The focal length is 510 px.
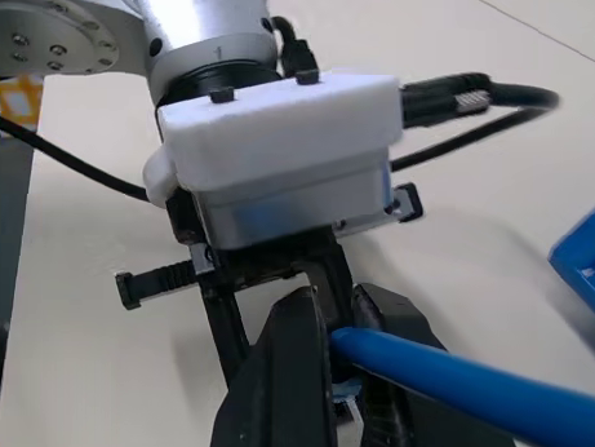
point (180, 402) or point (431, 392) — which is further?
point (180, 402)

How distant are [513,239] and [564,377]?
7.2 centimetres

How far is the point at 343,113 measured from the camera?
10.1 centimetres

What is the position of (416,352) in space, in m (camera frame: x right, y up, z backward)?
(0.015, -0.016, -0.063)

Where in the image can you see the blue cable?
[523,405]

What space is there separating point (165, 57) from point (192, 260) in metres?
0.06

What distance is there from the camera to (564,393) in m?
0.05

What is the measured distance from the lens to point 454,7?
46.2cm

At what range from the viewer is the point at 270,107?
0.317 feet

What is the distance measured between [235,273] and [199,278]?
14mm

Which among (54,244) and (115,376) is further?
(54,244)

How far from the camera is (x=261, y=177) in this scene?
0.10m

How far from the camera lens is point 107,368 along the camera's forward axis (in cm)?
21.2

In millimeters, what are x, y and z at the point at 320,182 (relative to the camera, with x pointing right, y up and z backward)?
(5, 8, -108)

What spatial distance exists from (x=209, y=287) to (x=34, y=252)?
168 millimetres

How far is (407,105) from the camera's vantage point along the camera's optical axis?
0.12 m

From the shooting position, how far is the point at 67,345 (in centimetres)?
22.3

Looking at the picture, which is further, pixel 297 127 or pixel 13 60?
pixel 13 60
